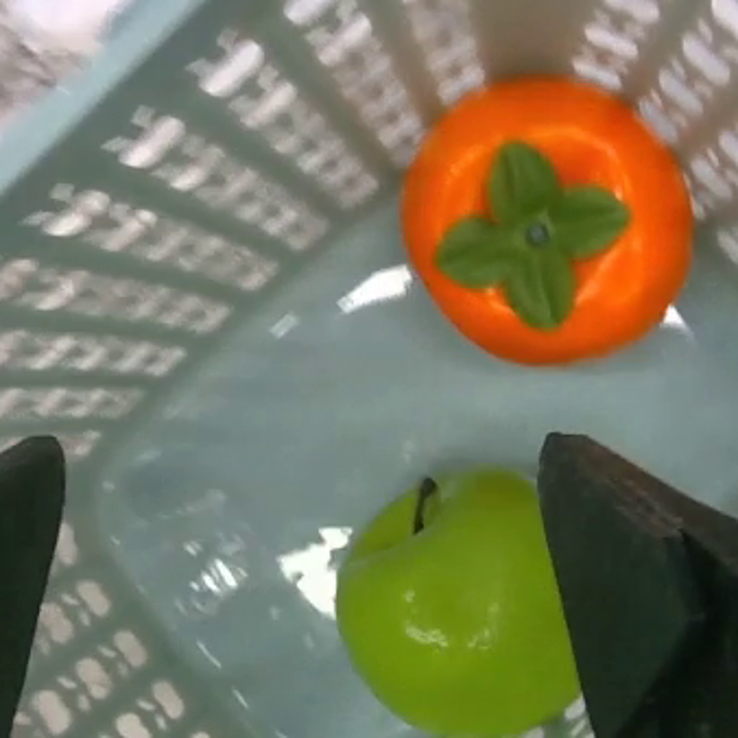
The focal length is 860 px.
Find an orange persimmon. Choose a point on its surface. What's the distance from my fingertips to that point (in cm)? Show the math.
Where the fingertips would meet: at (300, 450), depth ≈ 14.9 cm
Orange persimmon: at (546, 221), depth ≈ 24.3 cm
Ahead = object depth − fingertip depth = 24.3 − 14.9 = 9.4 cm
Right of the fingertips ≈ 6.5 cm
Down from the fingertips ≈ -5.3 cm
Total distance = √(ahead² + right² + down²) = √(9.4² + 6.5² + (-5.3)²) = 12.6 cm
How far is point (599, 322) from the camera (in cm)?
24.4
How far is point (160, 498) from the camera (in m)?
0.327
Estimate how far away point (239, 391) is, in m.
0.320
